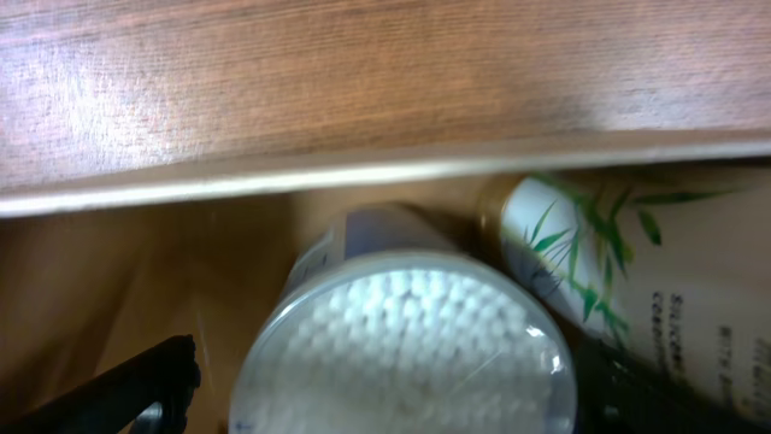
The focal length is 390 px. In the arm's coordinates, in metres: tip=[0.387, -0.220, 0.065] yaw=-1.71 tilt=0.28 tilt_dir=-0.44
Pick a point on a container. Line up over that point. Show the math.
Container: pixel (407, 345)
Going straight down, the gripper lands at: (382, 356)
Error right in the image ≈ 0.004 m
Error up in the image ≈ 0.011 m
Image right, in the arm's axes = (cos(yaw), sin(yaw)) = (cos(-1.71), sin(-1.71)) = (-0.139, -0.990)
Image up, in the arm's axes = (-sin(yaw), cos(yaw)) = (0.990, -0.139)
Move = error right × image right + error up × image up = 0.004 × (-0.139, -0.990) + 0.011 × (0.990, -0.139) = (0.010, -0.005) m
Target = tip + move = (0.387, -0.220) + (0.010, -0.005) = (0.397, -0.225) m
Distance to move = √(0.010² + (-0.005)²) = 0.011 m
Already lined up (within 0.02 m)? 0.011 < 0.02, so yes
